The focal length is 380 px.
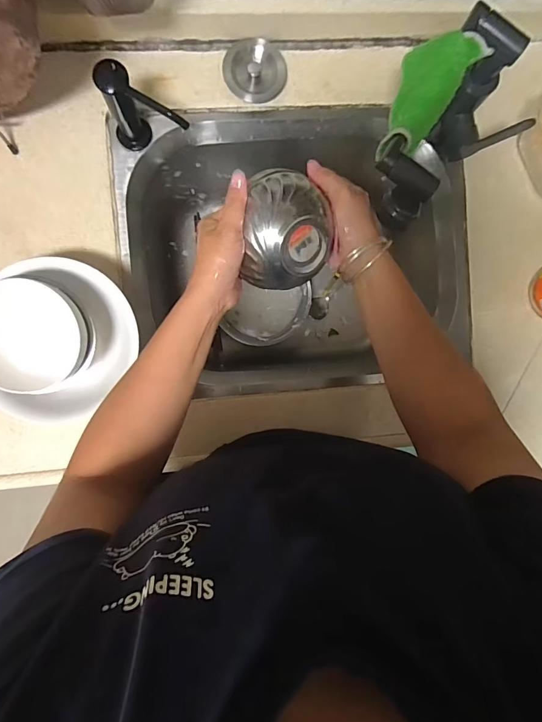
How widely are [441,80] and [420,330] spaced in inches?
10.28

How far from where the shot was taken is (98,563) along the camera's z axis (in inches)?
8.81

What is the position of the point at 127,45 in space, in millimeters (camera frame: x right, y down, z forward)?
(-196, -430, 533)

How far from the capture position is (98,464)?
0.33 meters

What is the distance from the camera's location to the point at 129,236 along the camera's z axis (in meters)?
0.54

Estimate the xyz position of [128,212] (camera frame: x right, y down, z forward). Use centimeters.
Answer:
(-19.8, -20.6, 54.0)

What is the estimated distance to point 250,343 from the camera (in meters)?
0.70

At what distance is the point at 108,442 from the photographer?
340mm

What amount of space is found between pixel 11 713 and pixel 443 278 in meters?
0.63

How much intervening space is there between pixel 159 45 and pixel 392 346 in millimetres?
527

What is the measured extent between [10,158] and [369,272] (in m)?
0.50

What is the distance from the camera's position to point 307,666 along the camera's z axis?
170 mm

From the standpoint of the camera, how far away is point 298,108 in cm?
55.6

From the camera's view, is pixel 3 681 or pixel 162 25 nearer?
pixel 3 681

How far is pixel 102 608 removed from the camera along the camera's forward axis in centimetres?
19.3

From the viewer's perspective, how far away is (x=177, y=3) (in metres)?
0.50

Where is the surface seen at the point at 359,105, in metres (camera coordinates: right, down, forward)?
(0.128, -0.371, 0.565)

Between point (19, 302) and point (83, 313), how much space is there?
7.7 cm

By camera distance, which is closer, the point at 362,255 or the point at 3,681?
the point at 3,681

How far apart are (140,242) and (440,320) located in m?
0.46

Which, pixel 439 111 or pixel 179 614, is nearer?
pixel 179 614

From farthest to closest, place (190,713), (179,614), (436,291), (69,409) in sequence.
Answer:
1. (436,291)
2. (69,409)
3. (179,614)
4. (190,713)

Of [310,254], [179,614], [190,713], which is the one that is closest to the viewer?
[190,713]
